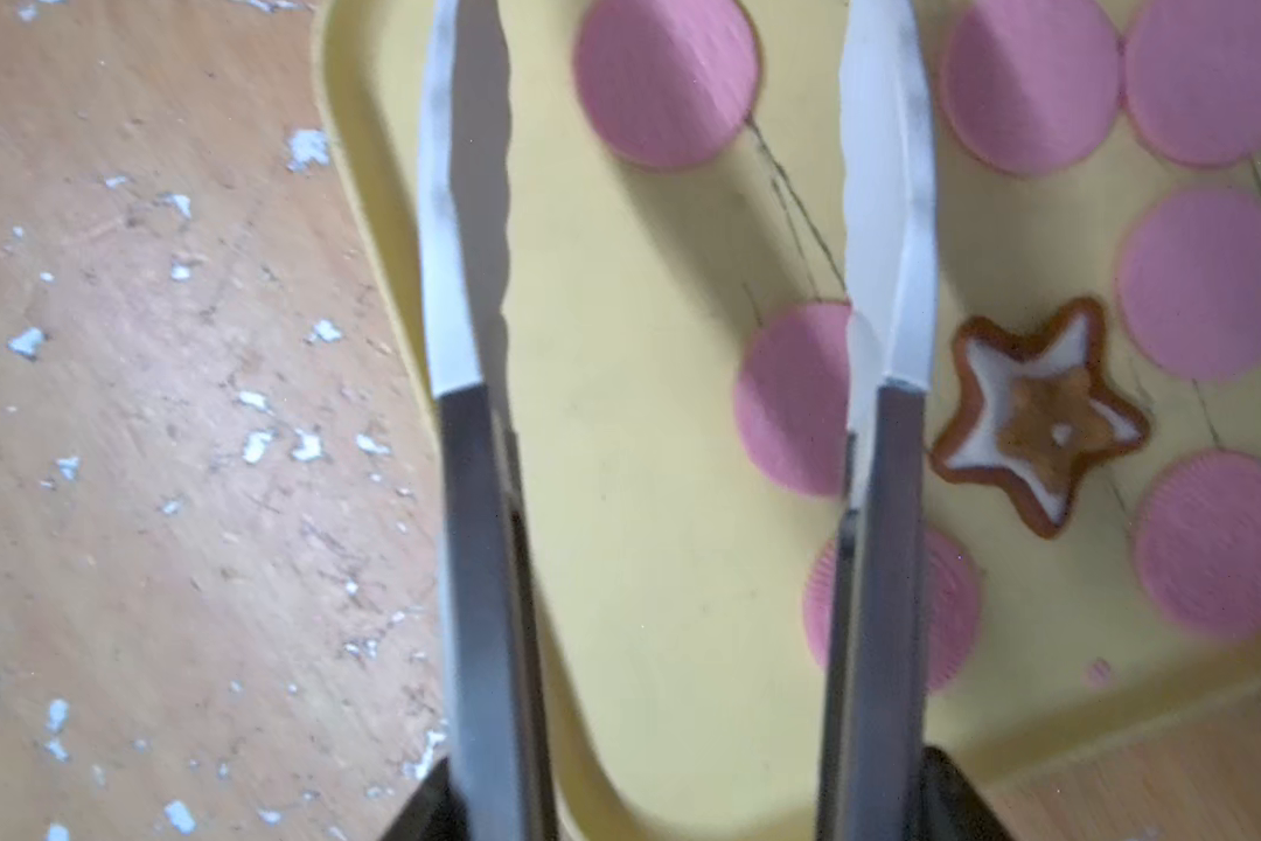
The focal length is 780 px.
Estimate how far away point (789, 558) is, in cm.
19.0
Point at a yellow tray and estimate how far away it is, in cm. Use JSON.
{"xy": [629, 598], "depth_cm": 18.9}
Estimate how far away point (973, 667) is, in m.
0.192
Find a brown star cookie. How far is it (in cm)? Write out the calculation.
Pixel: (1043, 412)
Edge pixels: (959, 483), (1107, 326)
Apparent span = sqrt((1107 - 959)**2 + (483 - 326)**2) = 216 px
Actual span ~ 4.7 cm
Distance = focal length * actual span / apparent span = 780 * 4.7 / 216 = 17.0 cm
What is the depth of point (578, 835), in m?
0.181
